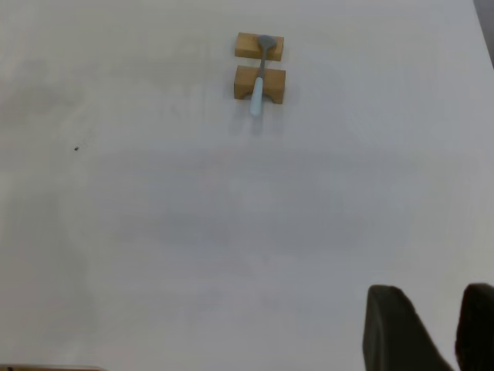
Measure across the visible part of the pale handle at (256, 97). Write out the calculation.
True size ≈ 4.8 cm
Edge pixels: (255, 117), (258, 77)
Apparent size = √((258 - 255)² + (117 - 77)²) = 40 px
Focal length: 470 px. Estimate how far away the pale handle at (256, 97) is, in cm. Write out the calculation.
Distance = focal length · true size / apparent size = 470 · 4.8 / 40 = 56.4 cm
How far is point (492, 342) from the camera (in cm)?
11.2
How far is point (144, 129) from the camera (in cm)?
56.8
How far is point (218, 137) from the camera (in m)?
0.563
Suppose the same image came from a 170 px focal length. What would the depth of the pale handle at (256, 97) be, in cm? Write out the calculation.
Distance = focal length · true size / apparent size = 170 · 4.8 / 40 = 20.4 cm
